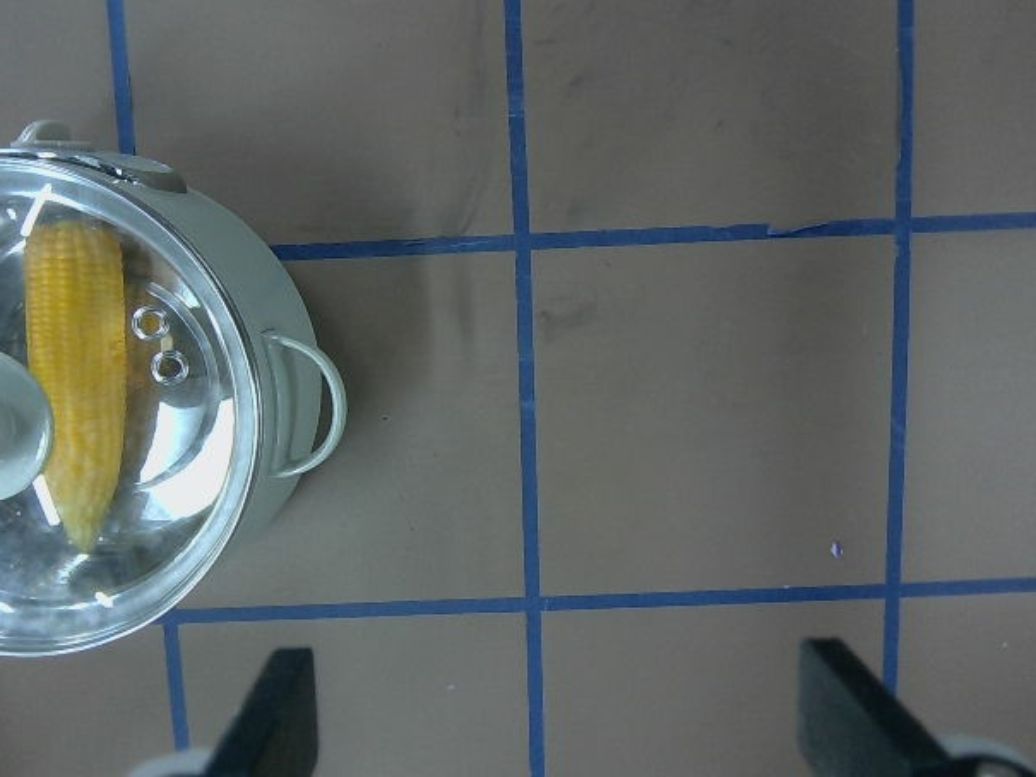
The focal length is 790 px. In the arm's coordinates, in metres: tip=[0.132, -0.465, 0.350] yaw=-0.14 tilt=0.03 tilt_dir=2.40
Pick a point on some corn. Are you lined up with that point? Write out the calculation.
Corn: at (74, 307)
Where the gripper would land: (524, 413)
Gap right in the image ≈ -0.236 m
Gap up in the image ≈ 0.074 m
Image right, in the arm's axes = (cos(yaw), sin(yaw)) = (cos(-0.14), sin(-0.14)) = (0.990, -0.140)
Image up, in the arm's axes = (-sin(yaw), cos(yaw)) = (0.140, 0.990)
Move = gap right * image right + gap up * image up = -0.236 * (0.990, -0.140) + 0.074 * (0.140, 0.990) = (-0.223, 0.106) m
Goal = tip + move = (0.132, -0.465) + (-0.223, 0.106) = (-0.091, -0.359) m
Length of the move = sqrt((-0.223)^2 + 0.106^2) = 0.247 m
Lined up (within 0.02 m)? 0.247 >= 0.02, so no
